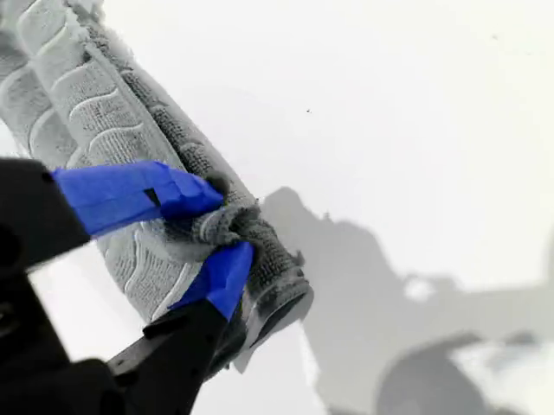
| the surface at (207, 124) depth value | 0.178 meters. |
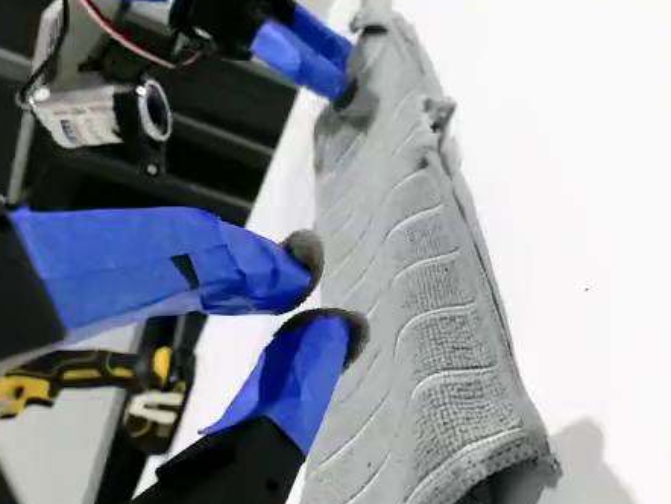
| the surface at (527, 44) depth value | 0.225 meters. |
